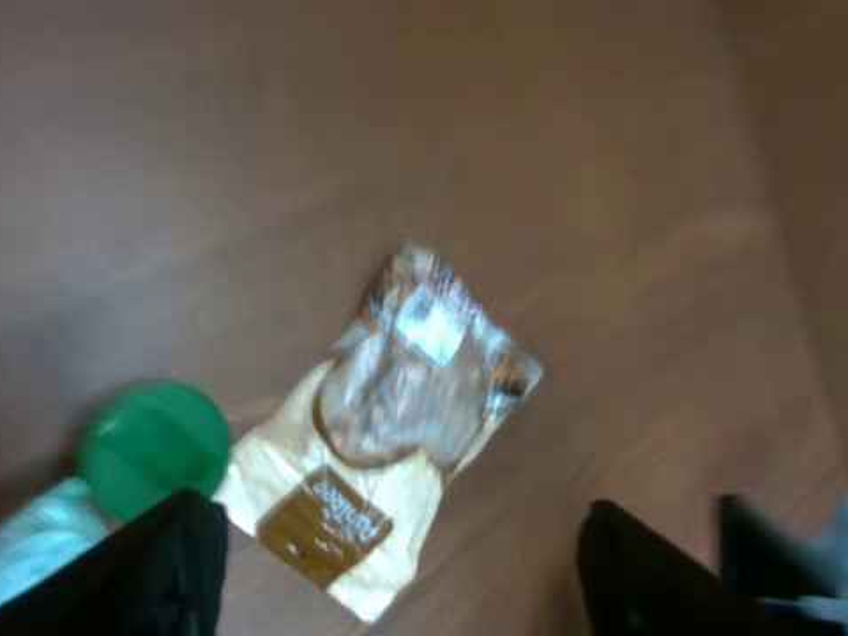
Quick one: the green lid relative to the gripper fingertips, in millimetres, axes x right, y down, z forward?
(-110, 22, 164)

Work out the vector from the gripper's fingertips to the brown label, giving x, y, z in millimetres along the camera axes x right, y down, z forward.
(-47, 99, 270)

